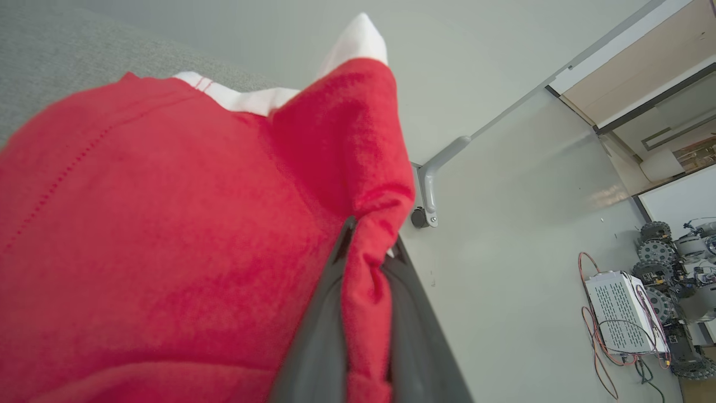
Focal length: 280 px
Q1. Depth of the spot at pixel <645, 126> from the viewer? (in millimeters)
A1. ~3063 millimeters

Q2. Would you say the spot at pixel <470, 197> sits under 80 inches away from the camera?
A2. yep

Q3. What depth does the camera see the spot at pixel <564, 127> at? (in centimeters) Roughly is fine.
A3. ~242 centimeters

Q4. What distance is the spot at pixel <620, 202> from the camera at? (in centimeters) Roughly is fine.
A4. ~228 centimeters

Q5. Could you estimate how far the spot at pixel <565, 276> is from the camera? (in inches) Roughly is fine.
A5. ~49 inches

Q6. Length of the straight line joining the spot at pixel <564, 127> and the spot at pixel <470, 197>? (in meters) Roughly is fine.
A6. ~1.98 meters

